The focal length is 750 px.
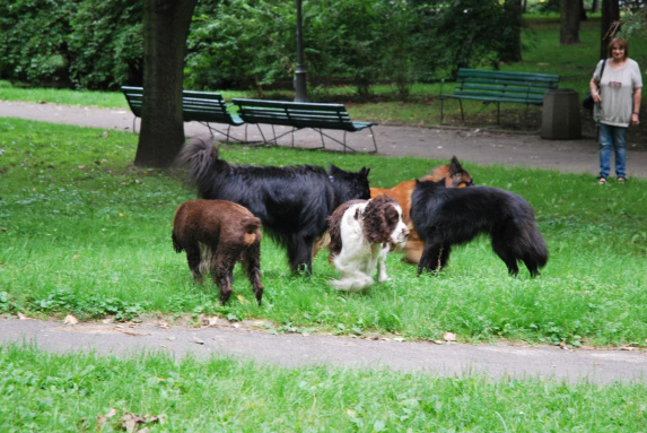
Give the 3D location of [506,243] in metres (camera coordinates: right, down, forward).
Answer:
(1.84, 0.27, 7.60)

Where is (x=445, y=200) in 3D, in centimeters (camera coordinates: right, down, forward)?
(122, -16, 757)

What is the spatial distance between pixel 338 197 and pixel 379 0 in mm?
17893

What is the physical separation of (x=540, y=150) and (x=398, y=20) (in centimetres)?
846

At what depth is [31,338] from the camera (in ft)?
17.6

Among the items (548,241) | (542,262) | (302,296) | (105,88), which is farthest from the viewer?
(105,88)

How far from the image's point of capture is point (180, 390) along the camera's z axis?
455cm

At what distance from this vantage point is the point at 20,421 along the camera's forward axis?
3951 millimetres

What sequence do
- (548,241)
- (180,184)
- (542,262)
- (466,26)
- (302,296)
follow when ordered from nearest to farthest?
(302,296), (542,262), (548,241), (180,184), (466,26)

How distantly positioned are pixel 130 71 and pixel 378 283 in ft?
71.2

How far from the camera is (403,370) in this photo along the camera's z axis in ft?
17.0

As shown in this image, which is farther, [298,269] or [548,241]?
[548,241]

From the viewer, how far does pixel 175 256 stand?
820 centimetres

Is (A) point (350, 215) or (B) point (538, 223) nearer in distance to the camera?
(A) point (350, 215)

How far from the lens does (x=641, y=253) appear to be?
937 cm

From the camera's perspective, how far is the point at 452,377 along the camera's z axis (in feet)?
16.8

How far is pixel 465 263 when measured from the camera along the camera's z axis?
8.54 meters

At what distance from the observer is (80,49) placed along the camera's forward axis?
26.4 metres

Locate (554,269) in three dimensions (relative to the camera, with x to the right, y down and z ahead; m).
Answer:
(2.51, 0.58, 8.18)

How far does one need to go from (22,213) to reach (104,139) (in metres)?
6.22

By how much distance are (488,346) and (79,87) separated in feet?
77.7

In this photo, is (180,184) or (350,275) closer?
(350,275)

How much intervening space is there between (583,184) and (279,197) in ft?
23.2
